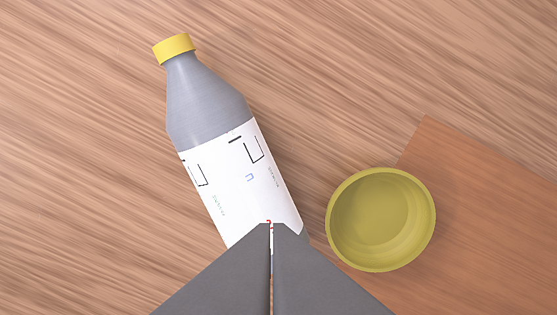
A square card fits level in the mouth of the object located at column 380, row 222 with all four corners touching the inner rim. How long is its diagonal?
about 0.092 meters
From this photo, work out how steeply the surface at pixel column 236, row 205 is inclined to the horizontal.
about 6 degrees
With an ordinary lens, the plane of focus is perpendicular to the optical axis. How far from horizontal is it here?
about 13 degrees
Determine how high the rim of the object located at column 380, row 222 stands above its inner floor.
about 0.020 meters
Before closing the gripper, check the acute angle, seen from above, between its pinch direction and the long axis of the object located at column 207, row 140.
about 66 degrees
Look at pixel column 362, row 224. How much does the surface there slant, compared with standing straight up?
about 90 degrees
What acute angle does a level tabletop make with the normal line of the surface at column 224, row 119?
about 62 degrees
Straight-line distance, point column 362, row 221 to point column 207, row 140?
about 0.171 meters
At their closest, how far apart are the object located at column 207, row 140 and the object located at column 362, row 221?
about 0.016 meters
